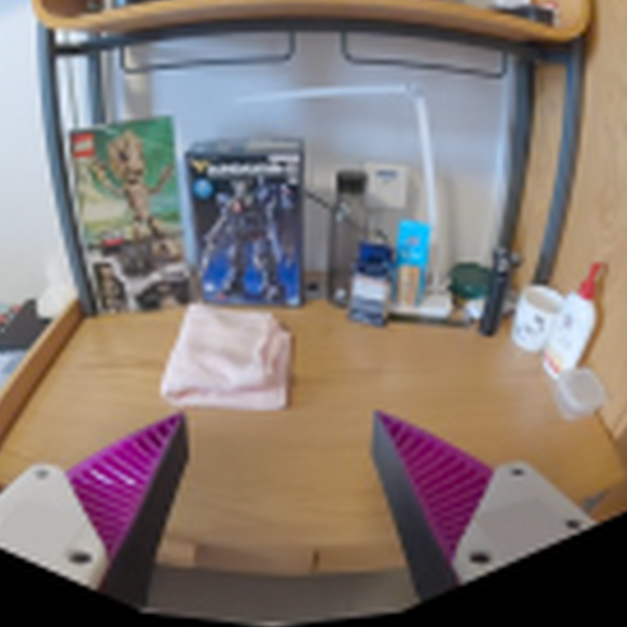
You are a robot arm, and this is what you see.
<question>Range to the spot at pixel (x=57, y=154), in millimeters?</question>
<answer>543 millimeters</answer>
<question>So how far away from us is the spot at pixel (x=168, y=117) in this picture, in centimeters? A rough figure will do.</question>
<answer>60 centimeters</answer>
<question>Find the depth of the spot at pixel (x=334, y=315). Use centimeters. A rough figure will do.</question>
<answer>77 centimeters</answer>
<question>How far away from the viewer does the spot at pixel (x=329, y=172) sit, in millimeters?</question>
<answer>801 millimeters</answer>
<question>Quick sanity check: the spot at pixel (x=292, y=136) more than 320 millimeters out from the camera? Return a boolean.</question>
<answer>true</answer>
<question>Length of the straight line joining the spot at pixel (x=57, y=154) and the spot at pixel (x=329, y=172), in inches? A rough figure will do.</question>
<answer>21 inches</answer>
